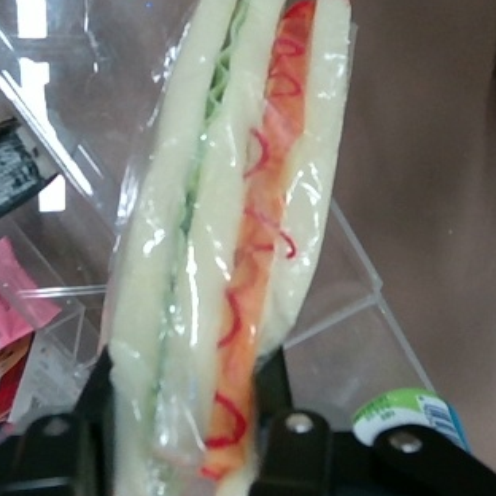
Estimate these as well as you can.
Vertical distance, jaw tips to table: 225 millimetres
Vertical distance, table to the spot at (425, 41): 0 millimetres
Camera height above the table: 354 millimetres
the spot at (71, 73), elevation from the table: 146 millimetres
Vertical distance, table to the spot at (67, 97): 146 millimetres
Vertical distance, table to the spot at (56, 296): 42 millimetres
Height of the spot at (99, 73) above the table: 146 millimetres
